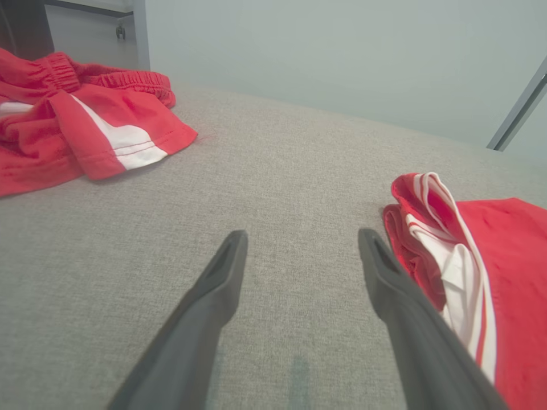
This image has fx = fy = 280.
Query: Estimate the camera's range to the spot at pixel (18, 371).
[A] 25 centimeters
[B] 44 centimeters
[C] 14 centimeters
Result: C
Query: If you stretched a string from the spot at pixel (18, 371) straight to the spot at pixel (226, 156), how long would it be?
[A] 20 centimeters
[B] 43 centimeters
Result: A
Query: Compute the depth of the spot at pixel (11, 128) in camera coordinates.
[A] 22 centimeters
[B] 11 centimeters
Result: A
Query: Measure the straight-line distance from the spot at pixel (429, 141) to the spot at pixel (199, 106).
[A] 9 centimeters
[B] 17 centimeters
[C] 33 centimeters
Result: C
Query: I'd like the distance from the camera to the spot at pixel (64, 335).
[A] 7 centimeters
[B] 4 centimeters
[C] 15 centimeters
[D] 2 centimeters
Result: C
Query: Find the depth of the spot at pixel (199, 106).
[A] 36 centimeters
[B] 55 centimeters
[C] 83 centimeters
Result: A
